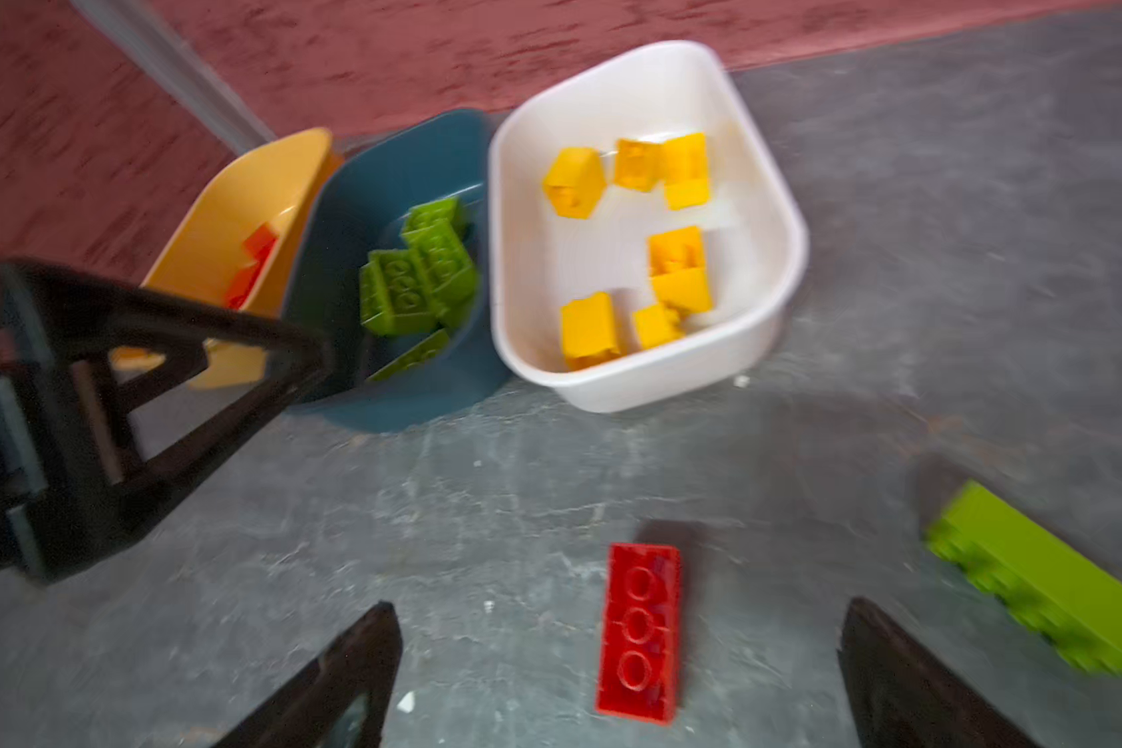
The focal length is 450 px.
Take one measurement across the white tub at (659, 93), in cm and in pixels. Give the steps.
Physical size ~ 16.6 cm
Opposite edges: (491, 302), (776, 167)
Size in the image = sqrt((776 - 491)**2 + (302 - 167)**2) = 315 px
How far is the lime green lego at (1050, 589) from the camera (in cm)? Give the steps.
Physical size ~ 3.2 cm
Opposite edges: (1025, 626), (1077, 552)
Size in the image = sqrt((1077 - 1025)**2 + (626 - 552)**2) = 90 px
Distance from the camera = focal length * physical size / size in the image = 450 * 3.2 / 90 = 16.0 cm
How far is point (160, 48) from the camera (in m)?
0.533
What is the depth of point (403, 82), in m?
0.514
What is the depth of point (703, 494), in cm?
23.7
